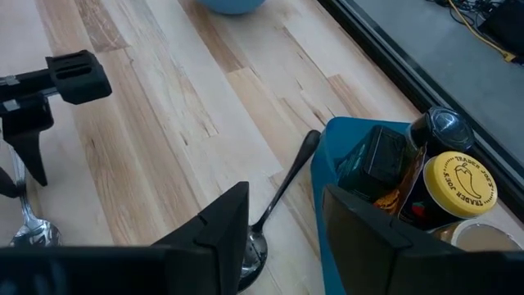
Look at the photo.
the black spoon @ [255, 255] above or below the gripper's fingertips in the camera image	below
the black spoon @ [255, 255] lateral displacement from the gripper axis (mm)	16 left
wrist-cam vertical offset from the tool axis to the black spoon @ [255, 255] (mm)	110 down
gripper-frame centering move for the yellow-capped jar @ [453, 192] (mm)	124 right; 38 down
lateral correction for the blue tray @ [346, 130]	right
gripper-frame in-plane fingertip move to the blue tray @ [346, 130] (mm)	73 right; 20 down
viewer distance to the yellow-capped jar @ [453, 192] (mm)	185
